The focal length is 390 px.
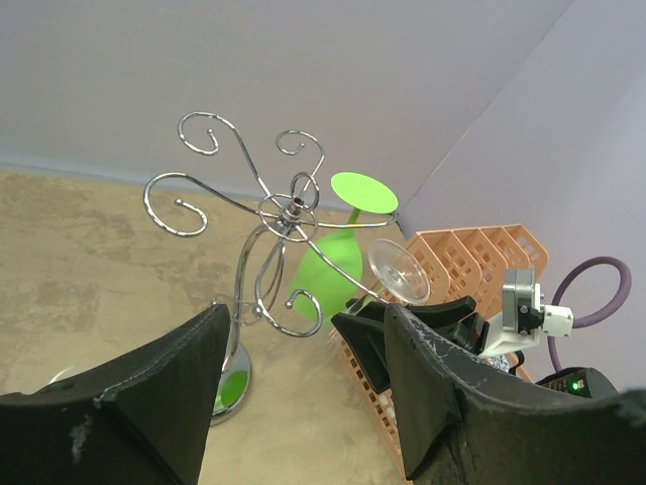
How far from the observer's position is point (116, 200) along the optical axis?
68.0 centimetres

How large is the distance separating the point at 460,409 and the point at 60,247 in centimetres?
65.9

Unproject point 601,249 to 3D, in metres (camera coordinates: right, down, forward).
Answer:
(0.504, 0.006, 0.716)

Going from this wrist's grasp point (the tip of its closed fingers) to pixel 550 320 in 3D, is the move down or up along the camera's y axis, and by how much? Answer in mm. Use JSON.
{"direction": "down", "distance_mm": 29}

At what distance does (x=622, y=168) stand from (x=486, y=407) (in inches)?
32.57

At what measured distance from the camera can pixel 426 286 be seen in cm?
35.9

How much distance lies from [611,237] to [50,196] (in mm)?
965

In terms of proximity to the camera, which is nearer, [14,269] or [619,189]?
[14,269]

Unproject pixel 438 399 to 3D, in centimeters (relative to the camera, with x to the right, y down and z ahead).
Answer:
(2.3, 3.2, 8.1)

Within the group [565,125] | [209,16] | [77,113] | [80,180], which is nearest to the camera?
[209,16]

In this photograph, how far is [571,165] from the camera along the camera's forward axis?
763 mm

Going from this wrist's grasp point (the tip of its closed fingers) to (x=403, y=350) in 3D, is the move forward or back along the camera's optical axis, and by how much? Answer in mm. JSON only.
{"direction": "back", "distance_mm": 34}

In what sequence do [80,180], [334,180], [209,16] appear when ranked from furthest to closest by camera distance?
[80,180] > [209,16] > [334,180]

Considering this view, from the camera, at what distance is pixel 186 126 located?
0.703 metres

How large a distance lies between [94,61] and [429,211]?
80.1cm

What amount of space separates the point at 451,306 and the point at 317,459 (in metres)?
0.334

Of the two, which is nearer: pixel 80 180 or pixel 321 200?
pixel 80 180

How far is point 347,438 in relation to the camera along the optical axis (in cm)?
59.3

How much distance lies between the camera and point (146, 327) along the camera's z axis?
557mm

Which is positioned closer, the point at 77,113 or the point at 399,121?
the point at 77,113

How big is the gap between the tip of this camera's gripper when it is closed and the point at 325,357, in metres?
0.549

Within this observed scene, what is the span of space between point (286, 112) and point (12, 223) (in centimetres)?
47.7

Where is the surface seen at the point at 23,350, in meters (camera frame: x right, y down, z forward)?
(-0.367, 0.125, 0.467)

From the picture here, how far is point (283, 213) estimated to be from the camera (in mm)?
346

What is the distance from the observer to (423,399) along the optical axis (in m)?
0.093

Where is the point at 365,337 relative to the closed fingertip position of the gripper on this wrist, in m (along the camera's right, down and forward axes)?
(0.043, 0.060, 0.215)

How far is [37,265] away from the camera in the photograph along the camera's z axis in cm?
54.2
